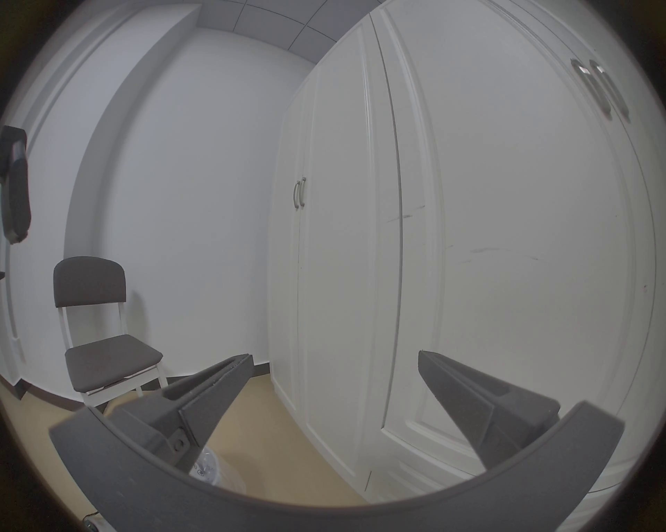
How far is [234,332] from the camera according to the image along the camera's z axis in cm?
101.1

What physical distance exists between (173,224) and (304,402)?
43.96 inches

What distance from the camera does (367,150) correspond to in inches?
14.14

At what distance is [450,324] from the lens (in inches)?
8.91

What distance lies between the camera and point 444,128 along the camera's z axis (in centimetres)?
21.6

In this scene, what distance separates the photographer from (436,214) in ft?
0.806

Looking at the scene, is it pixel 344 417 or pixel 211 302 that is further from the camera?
pixel 211 302

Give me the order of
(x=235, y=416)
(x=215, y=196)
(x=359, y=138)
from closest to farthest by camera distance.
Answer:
(x=359, y=138), (x=235, y=416), (x=215, y=196)

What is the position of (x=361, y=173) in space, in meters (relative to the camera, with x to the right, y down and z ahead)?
(0.065, -0.212, 0.376)

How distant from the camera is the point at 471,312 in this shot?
20.3cm

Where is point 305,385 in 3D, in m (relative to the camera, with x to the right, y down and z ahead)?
(-0.104, 0.439, 0.593)

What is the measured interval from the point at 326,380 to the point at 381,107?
73.3 centimetres

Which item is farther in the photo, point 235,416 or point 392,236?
point 235,416

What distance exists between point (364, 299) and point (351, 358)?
0.513 ft

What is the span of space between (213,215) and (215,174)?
268mm

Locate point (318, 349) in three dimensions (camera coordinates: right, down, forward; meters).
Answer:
(-0.045, 0.250, 0.519)

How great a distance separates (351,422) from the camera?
1.266 ft

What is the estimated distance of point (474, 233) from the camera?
0.202 meters

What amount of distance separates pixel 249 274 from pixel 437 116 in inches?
45.06

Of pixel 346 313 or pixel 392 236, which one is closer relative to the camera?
pixel 392 236

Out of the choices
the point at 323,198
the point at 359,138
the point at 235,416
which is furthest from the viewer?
the point at 235,416

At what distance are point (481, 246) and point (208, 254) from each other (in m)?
1.176

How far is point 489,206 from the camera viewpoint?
182mm
